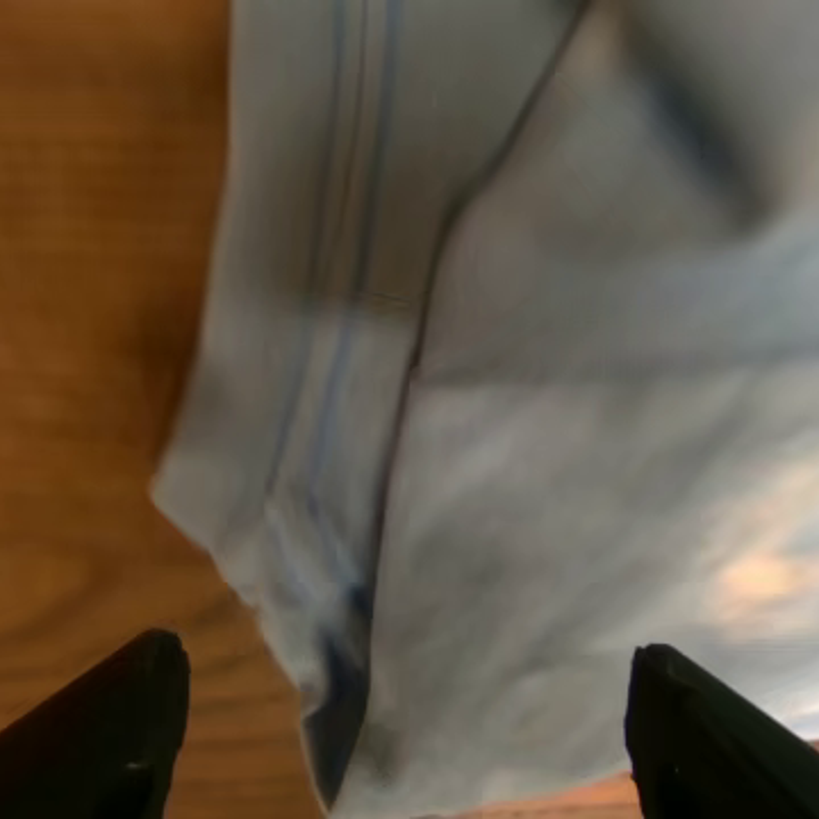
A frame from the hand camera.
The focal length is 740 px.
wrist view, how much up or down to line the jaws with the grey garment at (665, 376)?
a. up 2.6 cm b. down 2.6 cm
a
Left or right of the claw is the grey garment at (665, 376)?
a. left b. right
b
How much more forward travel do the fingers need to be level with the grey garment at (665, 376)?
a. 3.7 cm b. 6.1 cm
a
